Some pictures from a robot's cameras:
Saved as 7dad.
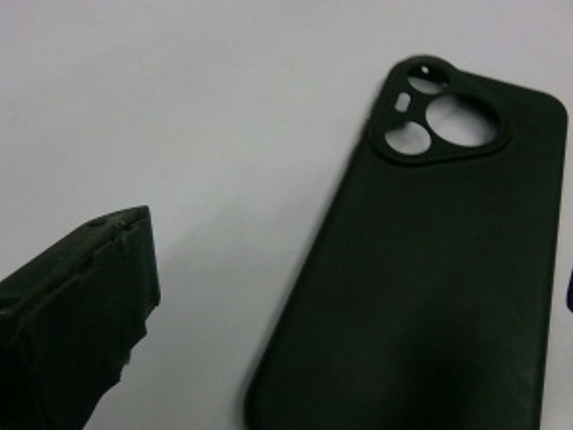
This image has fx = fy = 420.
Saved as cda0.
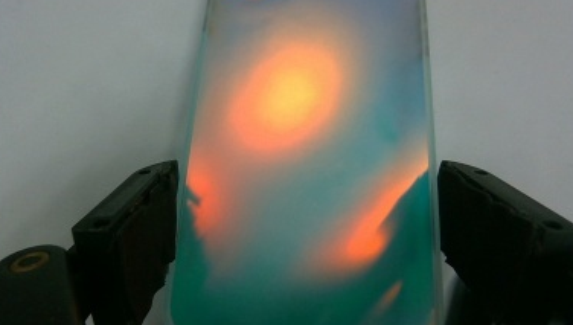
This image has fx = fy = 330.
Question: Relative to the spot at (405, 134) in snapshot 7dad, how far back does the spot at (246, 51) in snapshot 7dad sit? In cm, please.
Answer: about 4.1 cm

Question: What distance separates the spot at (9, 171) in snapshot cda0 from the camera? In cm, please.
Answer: about 10.5 cm

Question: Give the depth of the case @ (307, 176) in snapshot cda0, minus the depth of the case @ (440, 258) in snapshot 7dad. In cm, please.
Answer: -4.7 cm

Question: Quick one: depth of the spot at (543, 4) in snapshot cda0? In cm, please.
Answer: about 12.5 cm

